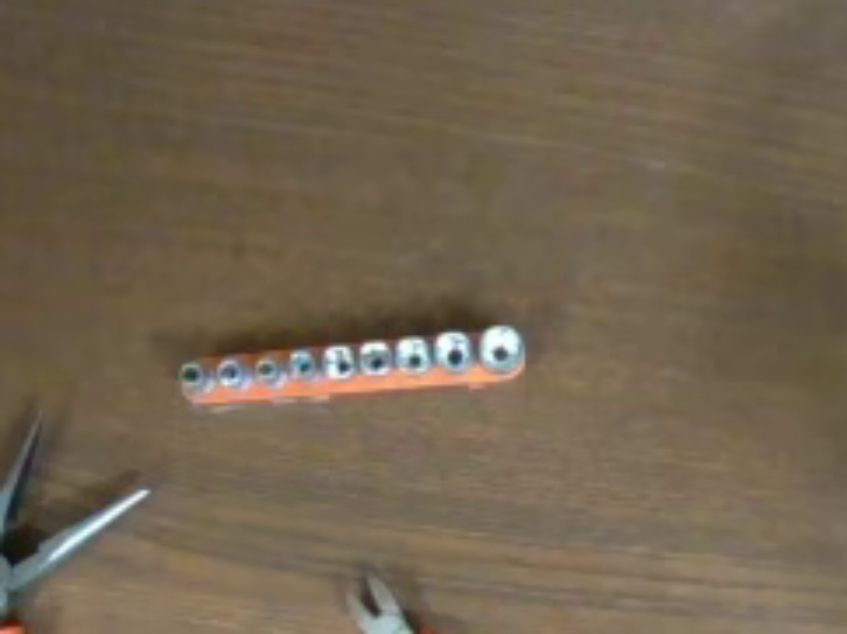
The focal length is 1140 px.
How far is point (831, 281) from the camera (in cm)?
42.0
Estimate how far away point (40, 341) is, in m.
0.413
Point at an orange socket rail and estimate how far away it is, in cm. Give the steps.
Position in the image: (379, 366)
Endpoints: (180, 383), (521, 354)
Size in pixels = √((521 - 180)² + (383 - 354)²) = 342 px
True size ≈ 12.1 cm
Distance from the camera = focal length × true size / size in pixels = 1140 × 12.1 / 342 = 40.3 cm
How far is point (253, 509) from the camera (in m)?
0.404
